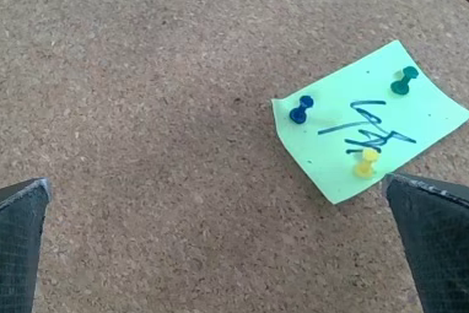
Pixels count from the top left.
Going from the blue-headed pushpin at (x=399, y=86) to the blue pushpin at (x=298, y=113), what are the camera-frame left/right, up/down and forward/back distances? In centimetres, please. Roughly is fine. left 5, down 1 and back 0
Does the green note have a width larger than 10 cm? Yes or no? No.
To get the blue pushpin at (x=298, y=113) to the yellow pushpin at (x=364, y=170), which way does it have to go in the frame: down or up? down
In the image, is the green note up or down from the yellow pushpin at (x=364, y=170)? up
